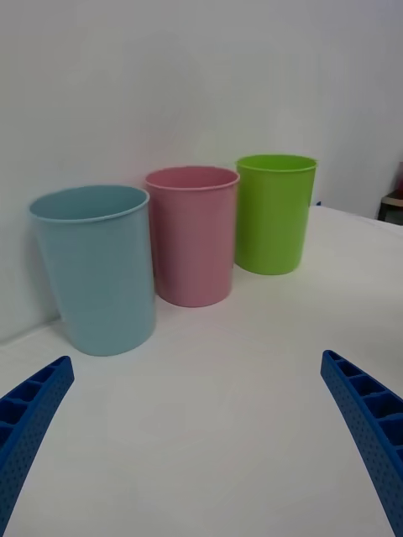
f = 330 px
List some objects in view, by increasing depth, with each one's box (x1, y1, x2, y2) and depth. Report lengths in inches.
- light blue plastic bin: [29, 185, 155, 356], 16.1 in
- pink plastic bin: [146, 166, 239, 307], 20.4 in
- green plastic bin: [235, 154, 317, 274], 24.3 in

